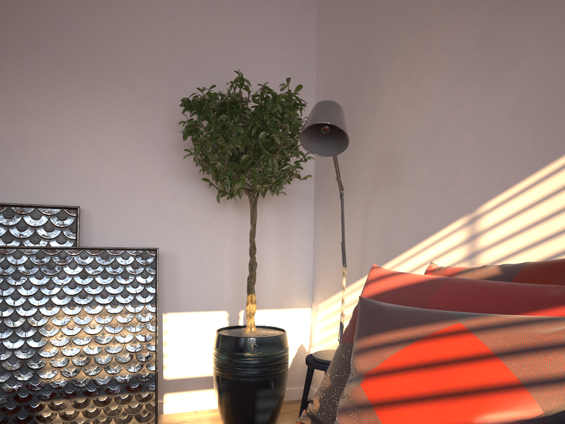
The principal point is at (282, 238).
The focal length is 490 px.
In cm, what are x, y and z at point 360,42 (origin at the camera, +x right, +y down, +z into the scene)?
(45, -114, 284)

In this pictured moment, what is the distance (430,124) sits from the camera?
224 centimetres

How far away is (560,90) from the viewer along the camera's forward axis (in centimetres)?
163

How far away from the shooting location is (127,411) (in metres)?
2.65

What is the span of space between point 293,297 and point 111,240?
123 cm

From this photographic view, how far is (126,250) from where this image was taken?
9.07ft

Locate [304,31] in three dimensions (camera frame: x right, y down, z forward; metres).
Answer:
(0.15, -1.43, 3.37)

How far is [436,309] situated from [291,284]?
211cm

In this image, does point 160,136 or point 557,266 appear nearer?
point 557,266

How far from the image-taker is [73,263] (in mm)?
2654

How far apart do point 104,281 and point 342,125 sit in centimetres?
162

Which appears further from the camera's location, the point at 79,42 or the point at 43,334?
the point at 79,42

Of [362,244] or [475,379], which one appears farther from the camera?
[362,244]

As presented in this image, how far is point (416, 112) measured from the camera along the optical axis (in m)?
2.34

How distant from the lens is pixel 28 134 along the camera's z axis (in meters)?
2.74

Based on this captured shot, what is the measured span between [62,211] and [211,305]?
3.41 ft

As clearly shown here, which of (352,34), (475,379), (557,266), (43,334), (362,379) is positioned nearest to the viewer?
(475,379)

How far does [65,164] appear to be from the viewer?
9.20ft

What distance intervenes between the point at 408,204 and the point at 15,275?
204cm

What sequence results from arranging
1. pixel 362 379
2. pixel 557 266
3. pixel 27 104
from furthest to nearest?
pixel 27 104 → pixel 557 266 → pixel 362 379

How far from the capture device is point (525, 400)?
3.05 feet

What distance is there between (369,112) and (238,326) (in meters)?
1.48

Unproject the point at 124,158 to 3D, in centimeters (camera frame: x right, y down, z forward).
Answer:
(-95, -48, 292)
